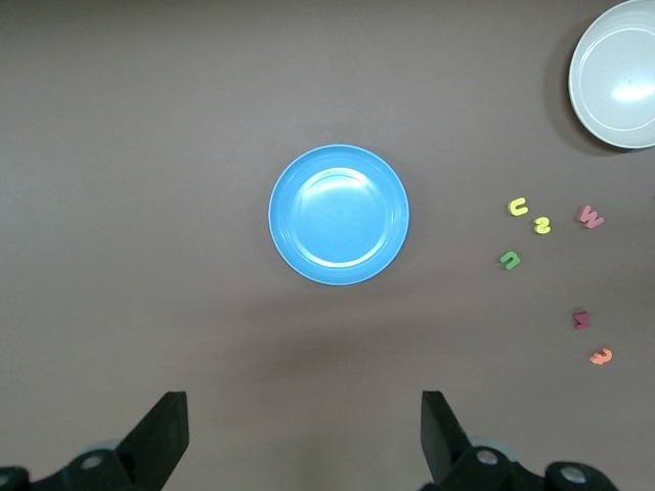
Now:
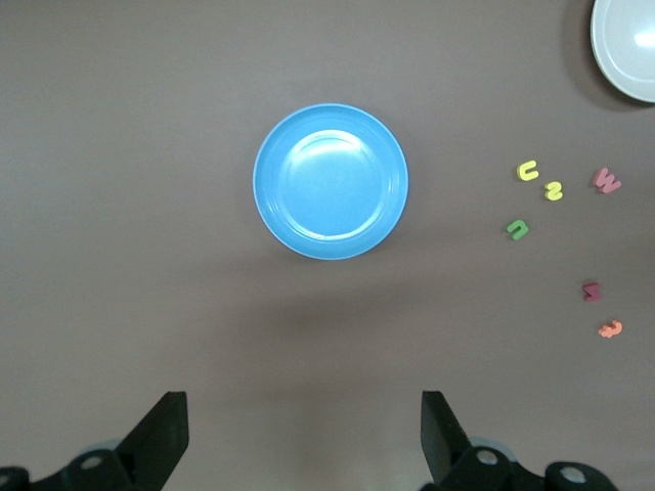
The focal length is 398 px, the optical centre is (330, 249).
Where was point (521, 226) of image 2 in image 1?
[513, 257]
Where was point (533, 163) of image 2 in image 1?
[523, 199]
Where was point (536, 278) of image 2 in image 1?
[529, 306]
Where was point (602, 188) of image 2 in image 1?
[586, 224]
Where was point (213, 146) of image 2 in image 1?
[233, 180]
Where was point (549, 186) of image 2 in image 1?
[537, 221]
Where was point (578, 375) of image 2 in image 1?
[573, 402]
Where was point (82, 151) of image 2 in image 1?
[115, 183]
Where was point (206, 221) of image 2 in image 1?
[223, 247]
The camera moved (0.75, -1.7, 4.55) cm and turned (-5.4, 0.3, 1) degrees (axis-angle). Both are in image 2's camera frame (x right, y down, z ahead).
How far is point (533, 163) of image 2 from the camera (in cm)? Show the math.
Same point in image 1: (523, 199)
Lens distortion: small
Corrected for the turn = (523, 199) rotated by (5.4, -0.3, -1) degrees = (522, 157)
Parallax in x = 522 − 533 = -11 px
Pixels from centre = 522 − 330 = 192 px
Depth = (focal length × move right − pixels from centre × move ahead) ÷ parallax = (398 × 0.75 − 192 × 4.55) ÷ (-11) = (298.5 − 873.6) ÷ (-11) = -575.1 ÷ (-11) = 52.3 cm
